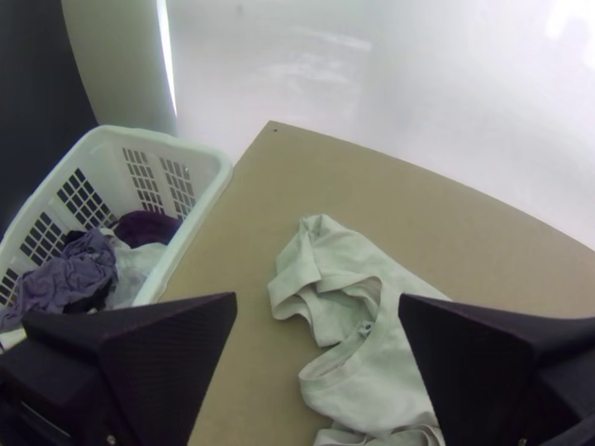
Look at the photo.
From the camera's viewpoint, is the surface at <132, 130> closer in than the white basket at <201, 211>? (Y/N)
N
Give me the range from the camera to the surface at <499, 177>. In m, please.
It's roughly 0.513m from the lens.
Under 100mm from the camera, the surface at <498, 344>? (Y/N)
Y
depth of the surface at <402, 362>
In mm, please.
Around 265mm.
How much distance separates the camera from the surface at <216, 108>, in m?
Estimated at 0.693m.
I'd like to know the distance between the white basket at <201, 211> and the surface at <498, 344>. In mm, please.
~373mm
